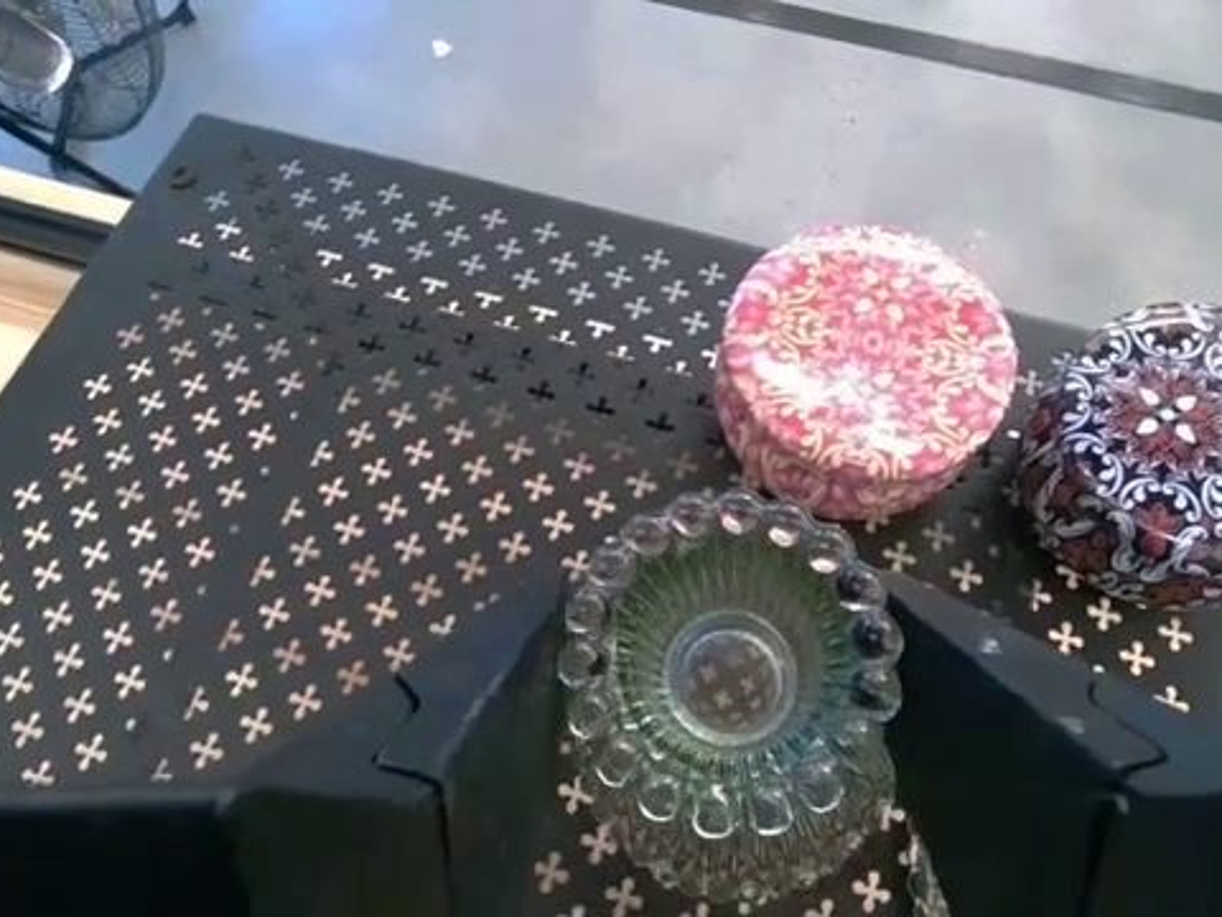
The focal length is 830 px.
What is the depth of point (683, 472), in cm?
20.5
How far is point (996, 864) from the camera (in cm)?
7.4
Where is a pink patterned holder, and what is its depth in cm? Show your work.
Pixel: (866, 368)
Edges: (732, 309), (989, 437)
Size in the image = √((989 − 732)² + (437 − 309)²) = 287 px
Real size ≈ 5.9 cm
Depth = focal length × real size ÷ size in the image = 830 × 5.9 ÷ 287 = 17.1 cm
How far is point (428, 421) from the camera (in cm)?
21.3
